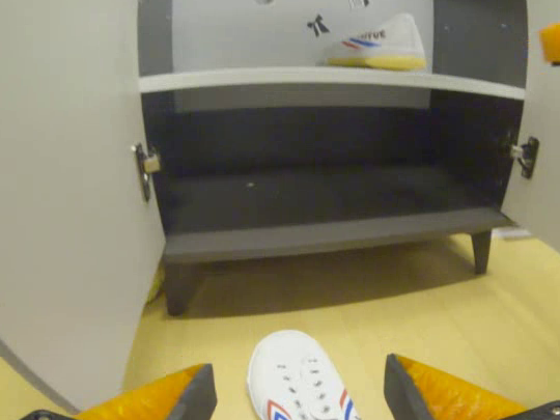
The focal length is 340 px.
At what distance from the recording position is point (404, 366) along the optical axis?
0.420ft

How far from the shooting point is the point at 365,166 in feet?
2.028

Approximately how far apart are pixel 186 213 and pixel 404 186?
35.3 cm

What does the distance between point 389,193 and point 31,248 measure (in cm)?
47.8

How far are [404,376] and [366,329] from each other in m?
0.295

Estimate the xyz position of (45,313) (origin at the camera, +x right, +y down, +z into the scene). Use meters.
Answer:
(-0.117, 0.059, 0.126)

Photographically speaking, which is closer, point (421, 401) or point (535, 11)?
point (421, 401)

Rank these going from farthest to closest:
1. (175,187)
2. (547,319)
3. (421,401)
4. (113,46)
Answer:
(175,187) > (547,319) > (113,46) > (421,401)

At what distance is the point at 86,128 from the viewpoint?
0.632 ft

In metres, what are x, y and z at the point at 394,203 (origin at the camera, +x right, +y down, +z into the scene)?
(0.168, -0.010, 0.466)

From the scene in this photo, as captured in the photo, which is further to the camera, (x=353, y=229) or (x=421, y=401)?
(x=353, y=229)

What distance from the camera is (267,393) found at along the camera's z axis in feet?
0.911

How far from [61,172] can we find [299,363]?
30.0 cm

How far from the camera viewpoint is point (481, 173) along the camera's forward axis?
0.472 m

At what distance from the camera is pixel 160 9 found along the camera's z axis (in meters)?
0.401

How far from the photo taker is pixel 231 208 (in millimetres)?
480

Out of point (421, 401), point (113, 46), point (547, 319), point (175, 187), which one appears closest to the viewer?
point (421, 401)

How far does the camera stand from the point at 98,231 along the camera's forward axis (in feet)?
0.683

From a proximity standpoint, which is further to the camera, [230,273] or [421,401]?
[230,273]

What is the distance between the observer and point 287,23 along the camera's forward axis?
51.6cm

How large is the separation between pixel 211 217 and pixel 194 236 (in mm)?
55

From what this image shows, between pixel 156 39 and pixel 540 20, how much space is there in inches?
21.48

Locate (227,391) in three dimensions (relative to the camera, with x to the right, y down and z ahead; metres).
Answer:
(-0.062, 0.231, 0.317)
